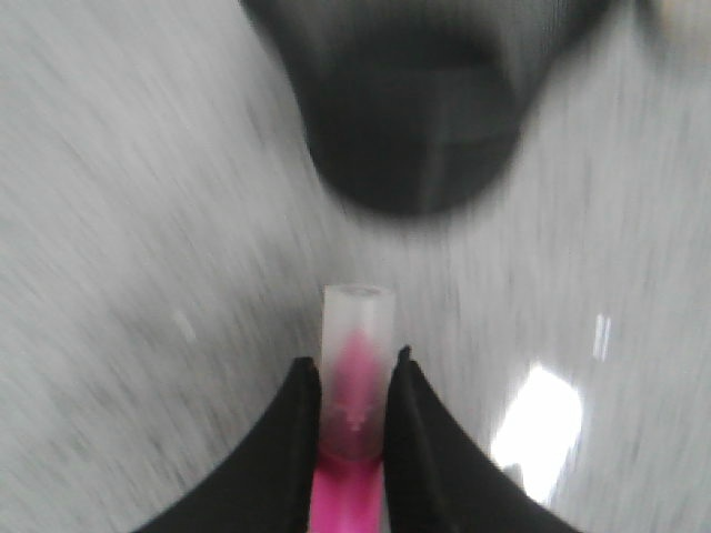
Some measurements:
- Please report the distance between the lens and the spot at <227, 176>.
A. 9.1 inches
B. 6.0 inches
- A
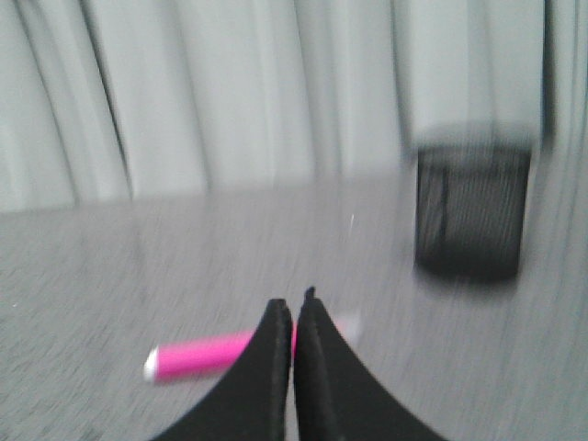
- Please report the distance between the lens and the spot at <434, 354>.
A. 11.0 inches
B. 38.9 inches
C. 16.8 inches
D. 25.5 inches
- A
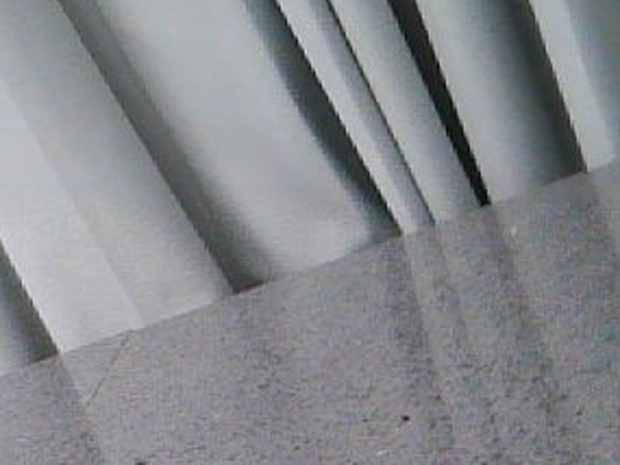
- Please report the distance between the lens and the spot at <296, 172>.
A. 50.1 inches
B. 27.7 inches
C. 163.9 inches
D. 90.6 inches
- B
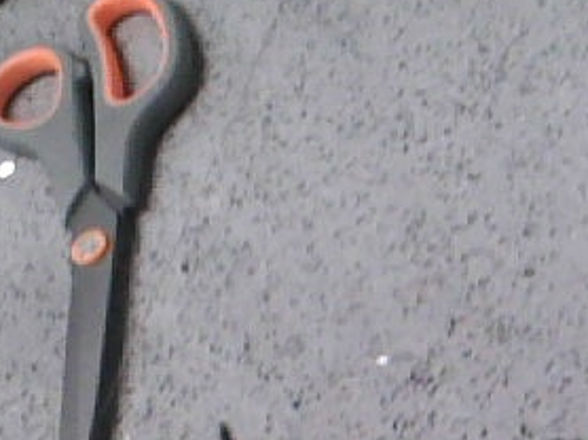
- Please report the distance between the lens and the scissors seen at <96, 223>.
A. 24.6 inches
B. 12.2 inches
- B
